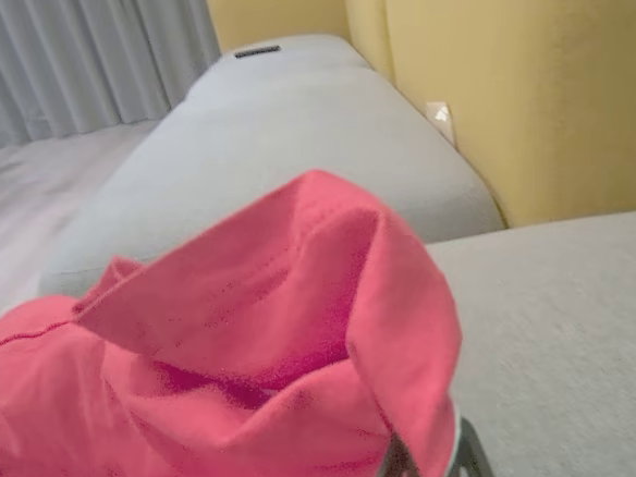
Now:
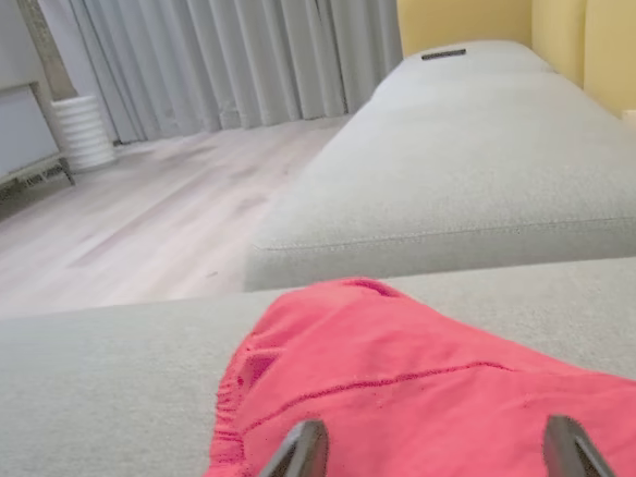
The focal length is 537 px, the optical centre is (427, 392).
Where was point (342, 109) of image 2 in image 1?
[164, 111]
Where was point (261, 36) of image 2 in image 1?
[62, 38]
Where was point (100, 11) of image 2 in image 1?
out of view
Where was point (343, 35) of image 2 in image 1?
[155, 33]
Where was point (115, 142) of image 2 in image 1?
out of view
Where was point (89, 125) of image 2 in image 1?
out of view
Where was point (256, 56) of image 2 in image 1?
[59, 59]
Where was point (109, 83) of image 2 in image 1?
out of view
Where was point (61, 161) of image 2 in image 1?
out of view
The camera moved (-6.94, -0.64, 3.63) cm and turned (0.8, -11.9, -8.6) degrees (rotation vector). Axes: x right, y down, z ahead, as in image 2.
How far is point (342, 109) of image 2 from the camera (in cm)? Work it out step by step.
In image 1: (164, 111)
Lens distortion: small
Corrected for the turn = (164, 111) rotated by (-0.8, 11.9, 8.6) degrees = (332, 113)
Disparity in x = 332 − 342 = -10 px
Pixels from centre = 332 − 427 = -95 px
Depth = (focal length × move right − pixels from centre × move ahead) ÷ disparity = (537 × (-6.94) − (-95) × 3.63) ÷ (-10) = (-3726.78 − (-344.85)) ÷ (-10) = -3381.93 ÷ (-10) = 338.2 cm
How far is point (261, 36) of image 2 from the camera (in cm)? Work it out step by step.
In image 1: (62, 38)
Lens distortion: too large to triangulate
Estimated depth ≈ 318.7 cm
